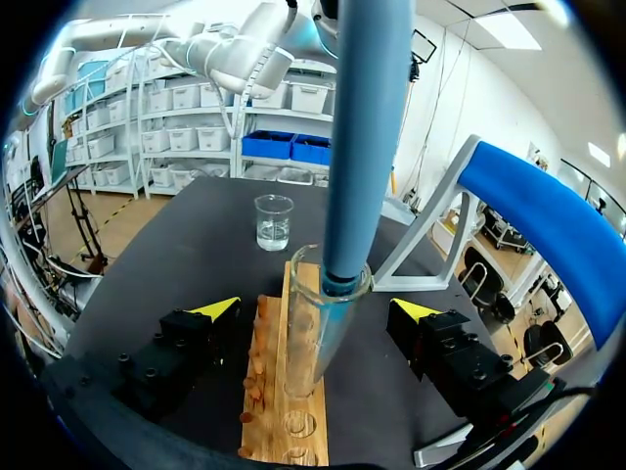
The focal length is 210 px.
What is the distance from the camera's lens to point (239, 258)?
0.330 metres

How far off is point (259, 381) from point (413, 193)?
261.7 centimetres

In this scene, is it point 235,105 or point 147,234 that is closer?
point 147,234

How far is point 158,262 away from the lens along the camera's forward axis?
276 mm

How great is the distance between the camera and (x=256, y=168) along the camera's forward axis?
78.01 inches

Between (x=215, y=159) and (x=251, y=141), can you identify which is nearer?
(x=251, y=141)

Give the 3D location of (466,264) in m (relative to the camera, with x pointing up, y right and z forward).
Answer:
(-0.200, 0.826, 0.915)

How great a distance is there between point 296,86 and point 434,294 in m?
1.544

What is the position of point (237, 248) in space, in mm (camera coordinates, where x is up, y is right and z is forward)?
(-35, -144, 352)

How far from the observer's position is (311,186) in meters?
0.642

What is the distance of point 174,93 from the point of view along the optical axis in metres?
1.252

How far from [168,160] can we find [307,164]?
1650 mm

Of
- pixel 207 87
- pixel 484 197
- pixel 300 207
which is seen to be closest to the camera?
pixel 484 197

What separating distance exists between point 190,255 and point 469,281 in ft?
3.996

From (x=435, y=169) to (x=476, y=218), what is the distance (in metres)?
0.892

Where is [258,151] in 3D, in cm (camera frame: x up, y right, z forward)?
(64.2, -48.5, 158.1)

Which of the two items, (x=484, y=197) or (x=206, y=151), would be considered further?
(x=206, y=151)

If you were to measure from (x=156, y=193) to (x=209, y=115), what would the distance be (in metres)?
1.034

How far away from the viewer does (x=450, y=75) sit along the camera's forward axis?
159.5 centimetres

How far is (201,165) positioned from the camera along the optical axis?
1.810 m

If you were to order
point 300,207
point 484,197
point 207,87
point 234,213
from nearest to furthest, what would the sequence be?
point 484,197 → point 234,213 → point 300,207 → point 207,87

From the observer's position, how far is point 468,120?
1.910 m

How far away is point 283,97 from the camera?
1.362 m
